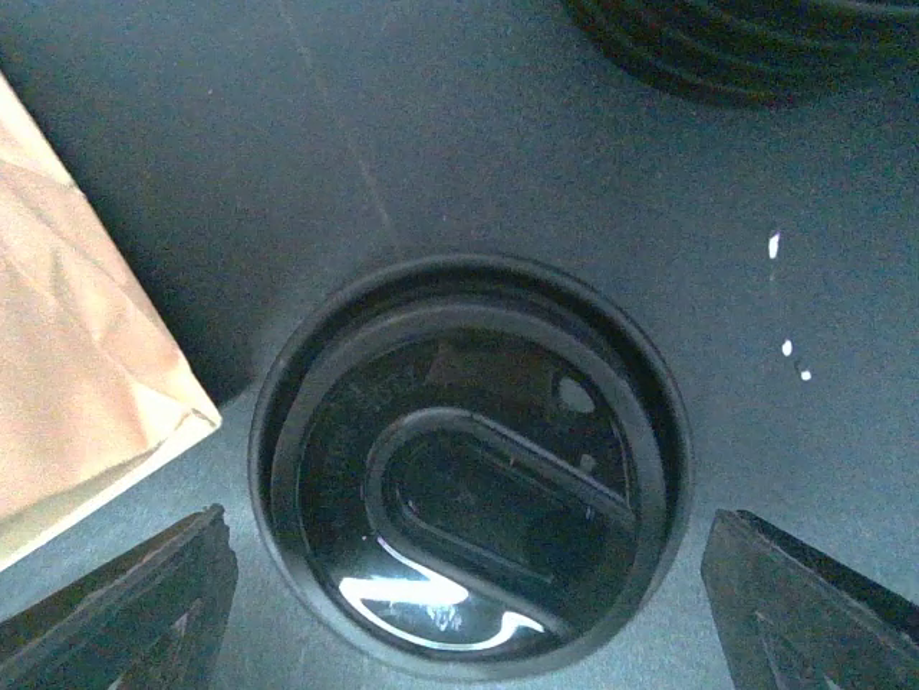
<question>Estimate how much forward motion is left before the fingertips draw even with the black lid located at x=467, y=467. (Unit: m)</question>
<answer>0.009 m</answer>
